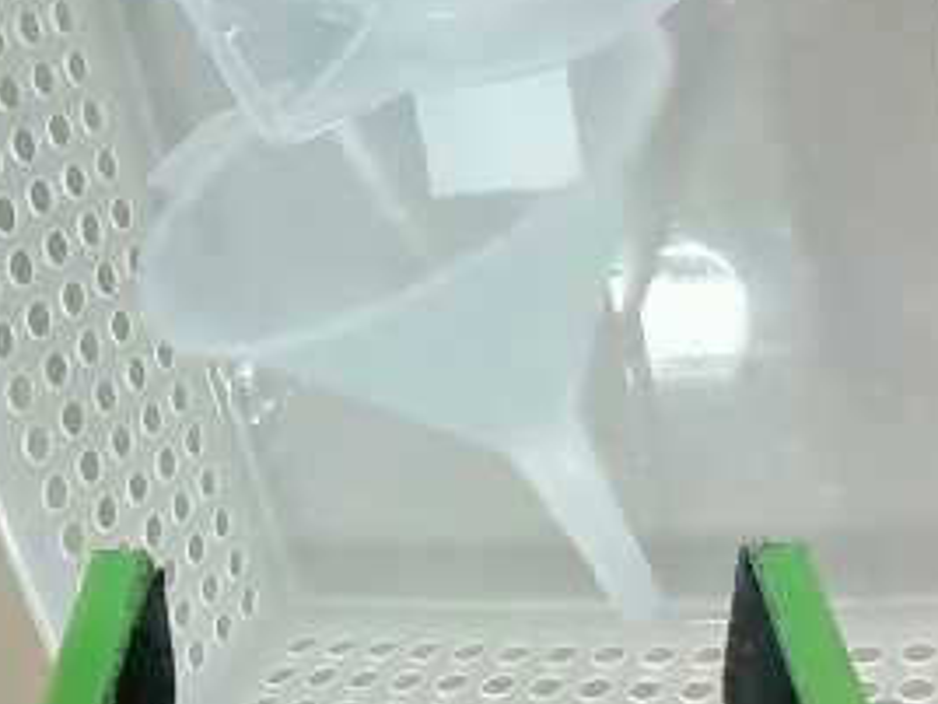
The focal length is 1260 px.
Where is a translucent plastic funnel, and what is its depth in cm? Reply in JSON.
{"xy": [316, 257], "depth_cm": 29.7}
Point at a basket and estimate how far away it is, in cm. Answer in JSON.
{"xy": [418, 702], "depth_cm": 29.1}
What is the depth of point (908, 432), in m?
0.26
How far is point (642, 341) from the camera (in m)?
0.27
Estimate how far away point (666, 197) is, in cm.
26.0
